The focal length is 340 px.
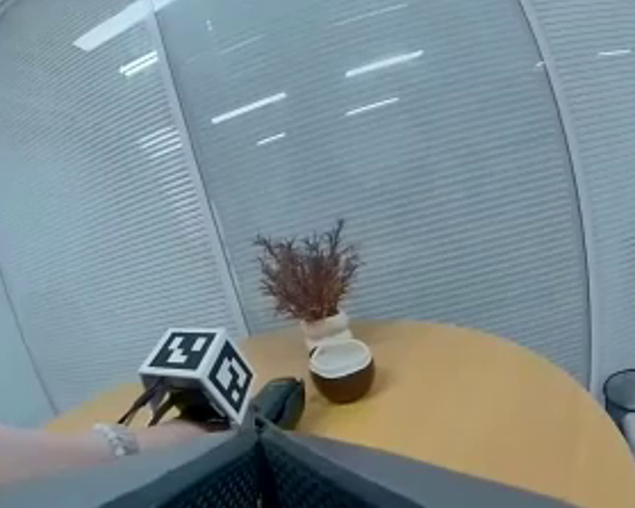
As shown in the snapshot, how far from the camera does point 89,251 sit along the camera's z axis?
103.4cm

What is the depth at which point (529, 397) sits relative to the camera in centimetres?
37.5

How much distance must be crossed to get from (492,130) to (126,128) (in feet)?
3.541

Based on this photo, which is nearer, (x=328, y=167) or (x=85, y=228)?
(x=328, y=167)

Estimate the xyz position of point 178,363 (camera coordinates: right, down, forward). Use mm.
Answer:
(-117, 94, 268)

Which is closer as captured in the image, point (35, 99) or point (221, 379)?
point (221, 379)

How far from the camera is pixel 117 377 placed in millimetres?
1106

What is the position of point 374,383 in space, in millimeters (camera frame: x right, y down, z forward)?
(91, 200, 514)

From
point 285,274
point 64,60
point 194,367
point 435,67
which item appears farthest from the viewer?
point 64,60

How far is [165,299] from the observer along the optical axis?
103.6 centimetres

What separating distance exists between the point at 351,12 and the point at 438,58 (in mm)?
265

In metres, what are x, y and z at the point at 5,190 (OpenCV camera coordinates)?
(-1.227, -0.273, 1.030)

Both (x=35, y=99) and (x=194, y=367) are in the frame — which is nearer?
(x=194, y=367)

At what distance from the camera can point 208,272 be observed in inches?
39.71

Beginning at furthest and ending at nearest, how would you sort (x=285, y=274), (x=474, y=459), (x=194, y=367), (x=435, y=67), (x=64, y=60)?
1. (x=64, y=60)
2. (x=435, y=67)
3. (x=285, y=274)
4. (x=474, y=459)
5. (x=194, y=367)

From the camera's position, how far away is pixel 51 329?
1.106 m

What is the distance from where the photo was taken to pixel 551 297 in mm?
919

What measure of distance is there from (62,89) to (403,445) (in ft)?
4.609

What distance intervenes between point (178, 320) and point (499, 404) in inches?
37.26

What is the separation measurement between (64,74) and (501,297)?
1593 millimetres

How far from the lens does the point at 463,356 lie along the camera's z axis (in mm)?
525

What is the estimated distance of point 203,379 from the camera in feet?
0.831

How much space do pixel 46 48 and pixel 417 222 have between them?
4.666 feet
